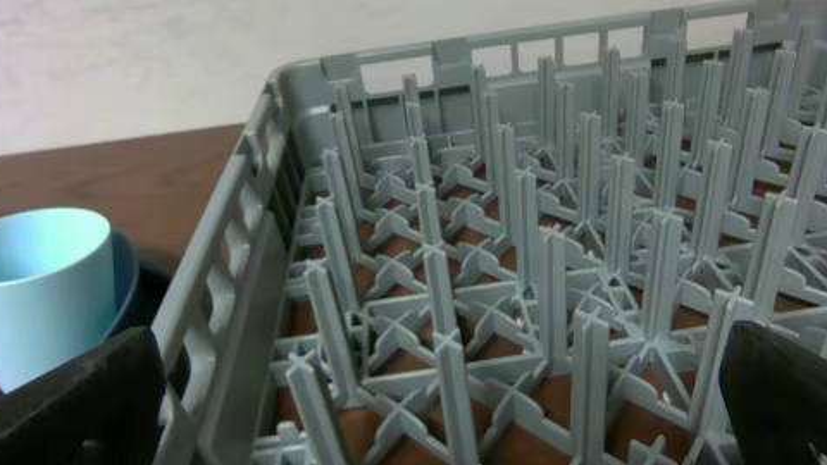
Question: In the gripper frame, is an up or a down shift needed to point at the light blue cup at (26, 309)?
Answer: down

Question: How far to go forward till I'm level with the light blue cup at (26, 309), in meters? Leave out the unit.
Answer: 0.137

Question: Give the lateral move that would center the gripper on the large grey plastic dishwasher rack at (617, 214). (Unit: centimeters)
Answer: right by 10.2

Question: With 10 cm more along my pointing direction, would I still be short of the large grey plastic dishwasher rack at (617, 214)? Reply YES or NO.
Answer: YES.

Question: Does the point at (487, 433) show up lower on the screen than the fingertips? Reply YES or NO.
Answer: YES.

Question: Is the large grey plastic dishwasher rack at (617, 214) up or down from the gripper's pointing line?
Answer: down

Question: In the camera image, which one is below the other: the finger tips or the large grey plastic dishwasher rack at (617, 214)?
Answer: The finger tips.

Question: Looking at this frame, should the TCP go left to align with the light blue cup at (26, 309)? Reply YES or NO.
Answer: YES.

